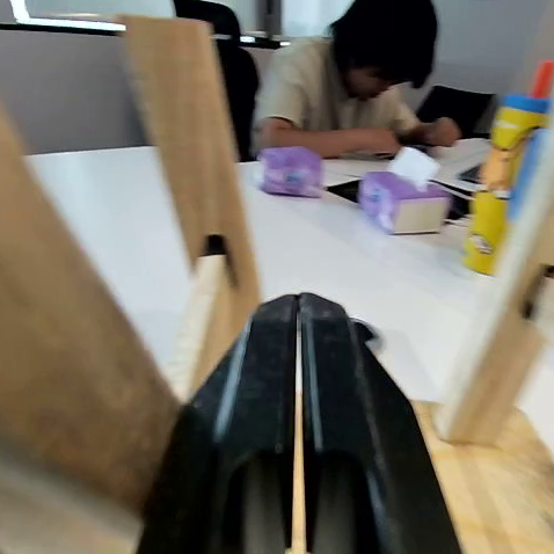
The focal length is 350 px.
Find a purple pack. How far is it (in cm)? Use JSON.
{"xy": [291, 168], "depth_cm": 64.0}
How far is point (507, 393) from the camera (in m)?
0.215
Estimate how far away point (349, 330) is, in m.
0.076
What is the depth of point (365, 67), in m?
0.862
